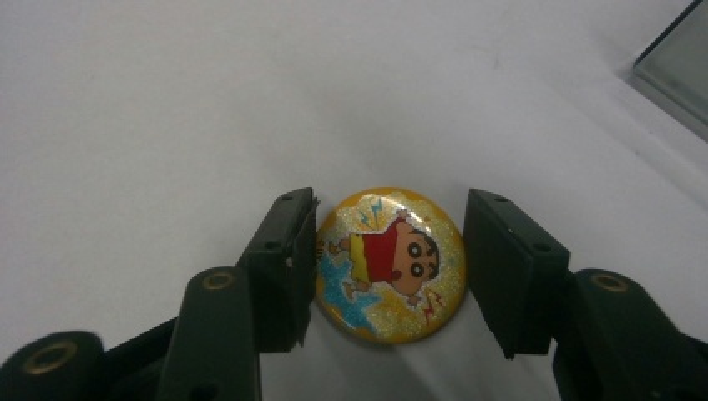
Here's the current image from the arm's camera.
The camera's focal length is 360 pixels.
The true width of the round yellow badge at (389, 266) is 3.5 centimeters.
